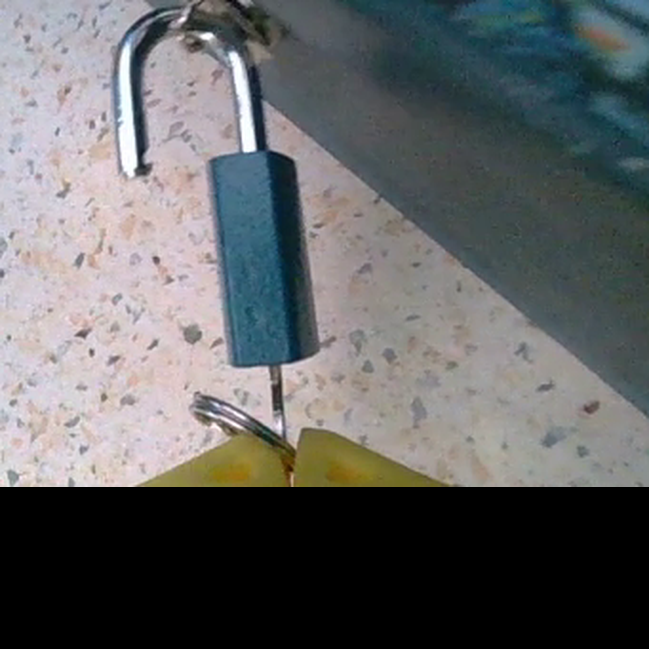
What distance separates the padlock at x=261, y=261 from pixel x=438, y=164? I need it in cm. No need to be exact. Roughly 2 cm
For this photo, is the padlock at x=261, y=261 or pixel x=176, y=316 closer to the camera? The padlock at x=261, y=261
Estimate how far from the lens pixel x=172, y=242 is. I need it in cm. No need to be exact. Roughly 14 cm
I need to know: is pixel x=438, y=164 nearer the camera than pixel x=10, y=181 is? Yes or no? Yes
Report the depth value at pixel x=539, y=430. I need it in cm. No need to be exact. Roughly 11 cm
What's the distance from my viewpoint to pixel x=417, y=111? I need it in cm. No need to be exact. Roughly 8 cm
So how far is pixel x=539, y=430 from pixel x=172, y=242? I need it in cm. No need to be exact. Roughly 7 cm
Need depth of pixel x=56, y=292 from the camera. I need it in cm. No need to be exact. Roughly 15 cm
